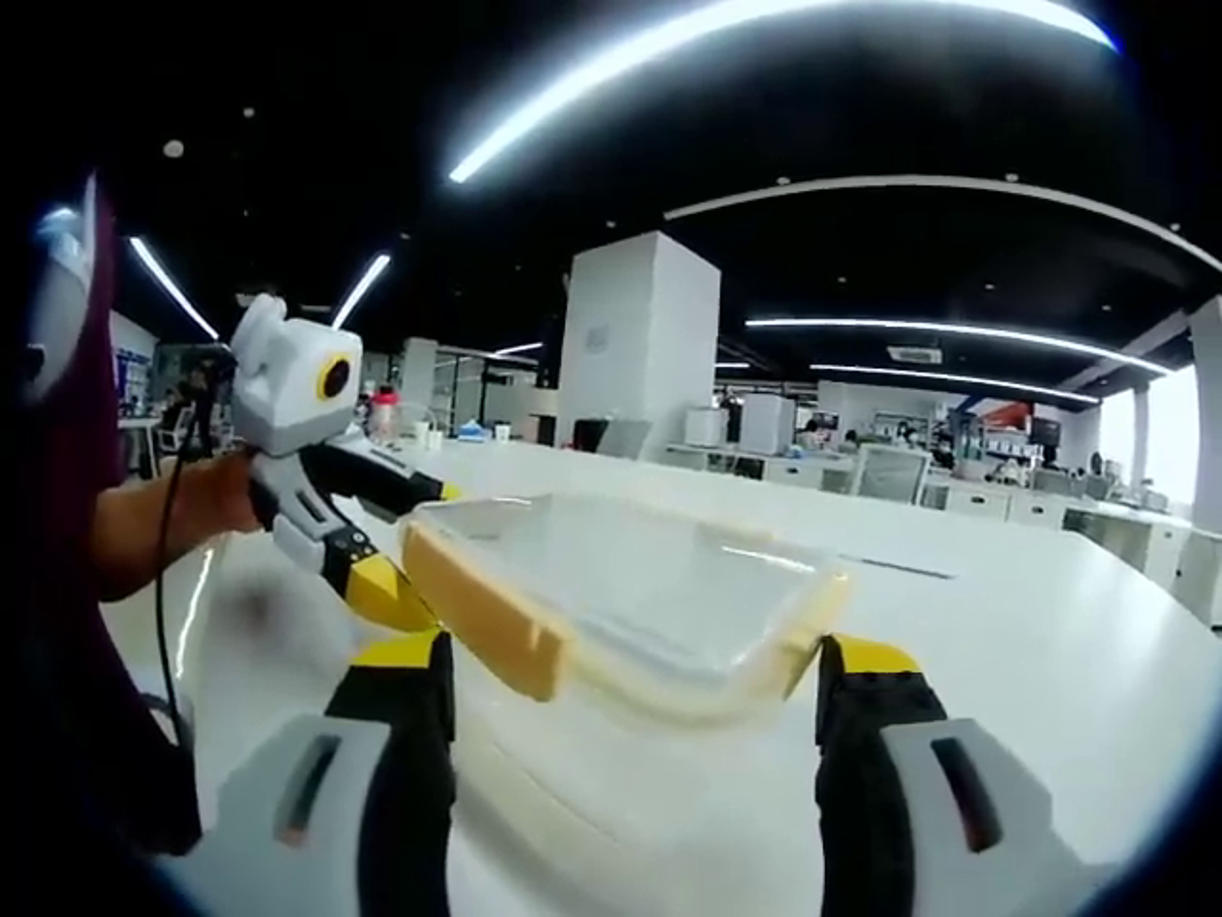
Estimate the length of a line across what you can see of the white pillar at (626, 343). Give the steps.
Physical span ≈ 147.7 cm
Endpoints: (563, 337), (715, 353)
Apparent span = sqrt((715 - 563)^2 + (353 - 337)^2) = 153 px
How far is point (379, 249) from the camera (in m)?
3.366
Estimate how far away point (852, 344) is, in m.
4.962
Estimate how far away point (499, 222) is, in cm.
316.2
